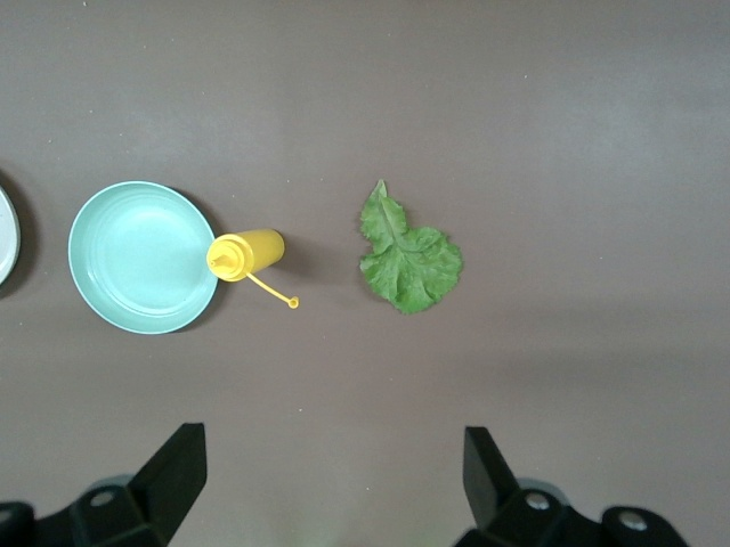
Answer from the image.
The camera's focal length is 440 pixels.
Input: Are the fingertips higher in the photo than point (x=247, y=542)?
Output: Yes.
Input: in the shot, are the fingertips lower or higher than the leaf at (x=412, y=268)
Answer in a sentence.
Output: In the shot, the fingertips appear lower than the leaf at (x=412, y=268).
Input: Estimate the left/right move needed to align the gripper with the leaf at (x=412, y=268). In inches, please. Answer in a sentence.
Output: Lining my fingers up with the leaf at (x=412, y=268) takes a sideways move of 2.8 inches to the right.
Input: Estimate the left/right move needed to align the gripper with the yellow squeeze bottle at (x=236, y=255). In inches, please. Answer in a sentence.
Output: Lining my fingers up with the yellow squeeze bottle at (x=236, y=255) takes a sideways move of 4.5 inches to the left.
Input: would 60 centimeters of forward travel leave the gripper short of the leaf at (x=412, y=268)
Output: no
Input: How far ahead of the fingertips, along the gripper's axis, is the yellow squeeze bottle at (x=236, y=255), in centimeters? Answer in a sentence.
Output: Depth-wise, along the approach, the yellow squeeze bottle at (x=236, y=255) lies in front of the fingers by 27.2 centimeters.
